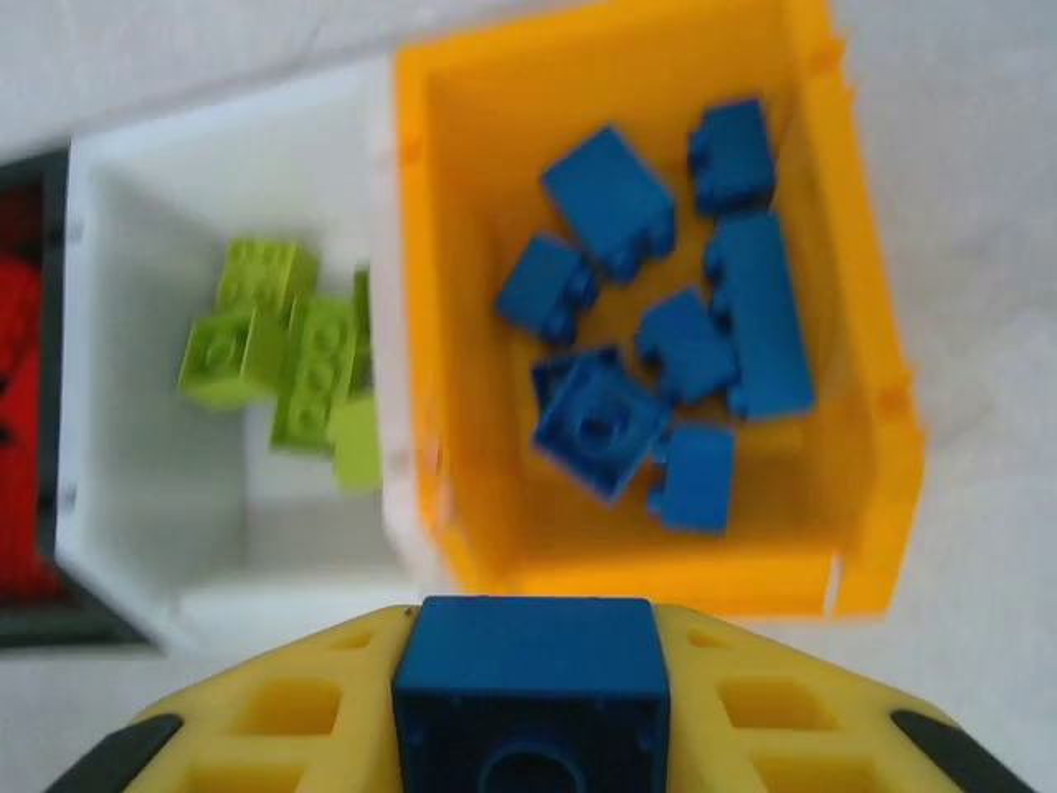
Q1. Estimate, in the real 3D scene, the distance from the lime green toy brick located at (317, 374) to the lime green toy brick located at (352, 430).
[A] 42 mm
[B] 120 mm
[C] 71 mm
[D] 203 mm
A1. A

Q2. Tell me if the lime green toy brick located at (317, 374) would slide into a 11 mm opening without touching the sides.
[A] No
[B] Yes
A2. A

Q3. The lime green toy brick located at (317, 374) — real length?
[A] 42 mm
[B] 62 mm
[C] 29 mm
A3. B

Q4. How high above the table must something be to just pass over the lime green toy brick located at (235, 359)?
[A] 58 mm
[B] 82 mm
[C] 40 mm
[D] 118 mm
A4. C

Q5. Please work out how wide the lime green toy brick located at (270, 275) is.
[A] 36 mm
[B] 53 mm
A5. A

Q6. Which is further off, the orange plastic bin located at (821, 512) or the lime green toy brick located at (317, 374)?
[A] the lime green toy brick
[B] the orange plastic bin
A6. A

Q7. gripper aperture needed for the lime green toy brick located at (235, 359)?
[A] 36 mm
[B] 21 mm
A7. A

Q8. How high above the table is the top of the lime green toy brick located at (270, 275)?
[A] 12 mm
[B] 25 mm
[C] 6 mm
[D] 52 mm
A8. B

